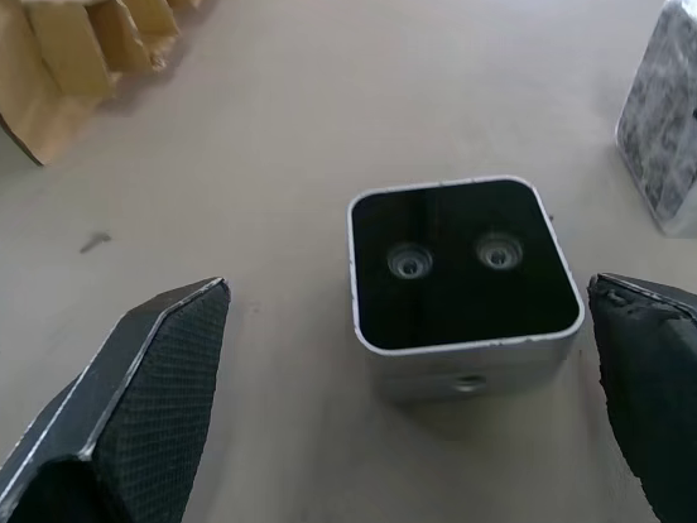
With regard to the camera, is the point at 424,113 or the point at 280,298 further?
the point at 424,113

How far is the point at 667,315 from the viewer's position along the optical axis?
72mm

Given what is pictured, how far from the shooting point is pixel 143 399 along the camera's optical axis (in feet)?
0.22

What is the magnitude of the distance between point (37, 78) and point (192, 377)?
0.13 meters

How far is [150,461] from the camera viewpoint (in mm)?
66

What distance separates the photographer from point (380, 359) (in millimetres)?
87

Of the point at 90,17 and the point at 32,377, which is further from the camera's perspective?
the point at 90,17

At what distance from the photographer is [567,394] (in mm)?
98

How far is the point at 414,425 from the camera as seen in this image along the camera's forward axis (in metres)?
0.10

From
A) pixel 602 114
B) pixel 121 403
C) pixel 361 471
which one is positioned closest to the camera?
pixel 121 403

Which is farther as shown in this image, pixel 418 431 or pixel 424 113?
pixel 424 113

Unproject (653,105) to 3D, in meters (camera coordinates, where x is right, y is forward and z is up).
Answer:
(0.077, 0.123, 0.040)

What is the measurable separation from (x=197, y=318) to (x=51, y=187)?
103 millimetres

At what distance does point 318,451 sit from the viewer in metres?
0.10

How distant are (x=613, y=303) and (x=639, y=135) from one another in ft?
0.22

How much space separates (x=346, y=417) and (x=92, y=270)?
0.08 metres

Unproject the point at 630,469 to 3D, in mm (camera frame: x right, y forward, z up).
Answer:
(51, 88, -37)

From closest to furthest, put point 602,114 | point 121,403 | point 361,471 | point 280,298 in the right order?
point 121,403
point 361,471
point 280,298
point 602,114

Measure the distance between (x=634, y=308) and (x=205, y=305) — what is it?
7.3cm

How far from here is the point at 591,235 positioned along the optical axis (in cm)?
12.3

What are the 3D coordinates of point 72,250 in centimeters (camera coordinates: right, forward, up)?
(-7.6, 13.8, 0.3)

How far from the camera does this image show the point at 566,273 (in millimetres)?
94
